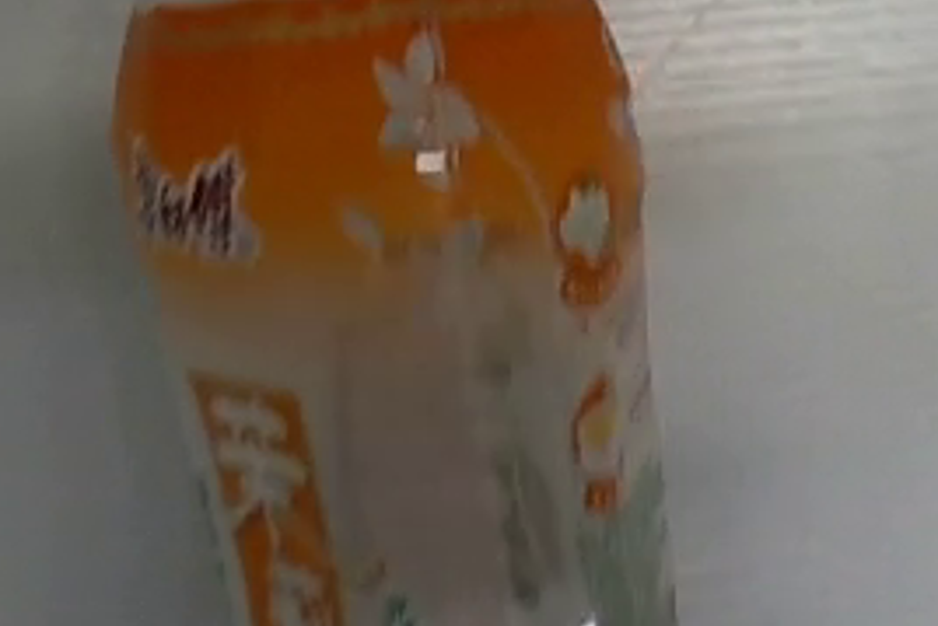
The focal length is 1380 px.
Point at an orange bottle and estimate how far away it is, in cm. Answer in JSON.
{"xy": [379, 155], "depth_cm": 14.6}
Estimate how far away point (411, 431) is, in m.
0.16
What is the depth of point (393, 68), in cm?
14.6
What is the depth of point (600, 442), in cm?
16.7
